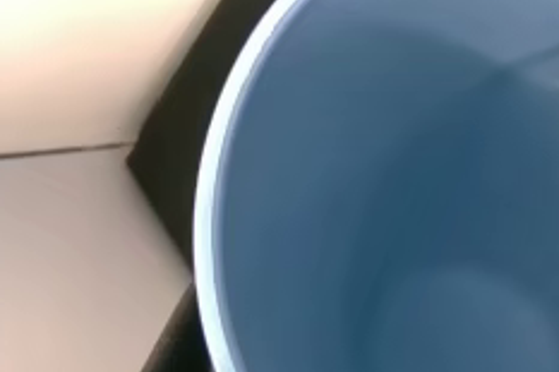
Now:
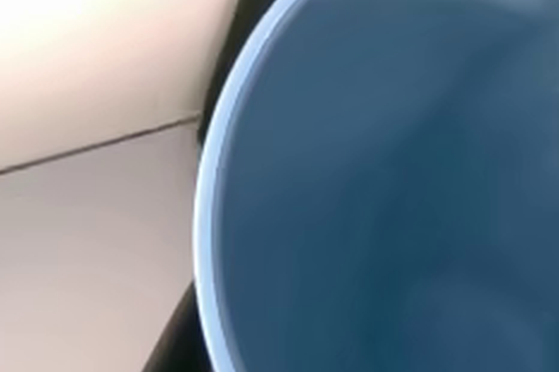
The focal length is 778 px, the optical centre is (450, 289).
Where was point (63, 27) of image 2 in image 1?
[21, 25]
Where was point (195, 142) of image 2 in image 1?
[126, 166]
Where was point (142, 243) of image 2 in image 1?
[57, 260]
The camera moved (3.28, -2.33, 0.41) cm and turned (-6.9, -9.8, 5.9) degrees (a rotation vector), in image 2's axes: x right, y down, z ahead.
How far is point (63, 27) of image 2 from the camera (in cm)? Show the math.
Same point in image 1: (21, 25)
Lens distortion: small
With the camera's turn undone = (21, 25) rotated by (6.9, 9.8, -5.9) degrees = (139, -20)
Parallax in x = 139 - 63 = 76 px
Pixels from centre = 139 - 450 = -311 px
Depth = (focal length * move right - pixels from centre * move ahead) / parallax = (778 * 3.28 - (-311) * 0.41) / 76 = (2551.84 - (-127.51)) / 76 = 2679.35 / 76 = 35.3 cm
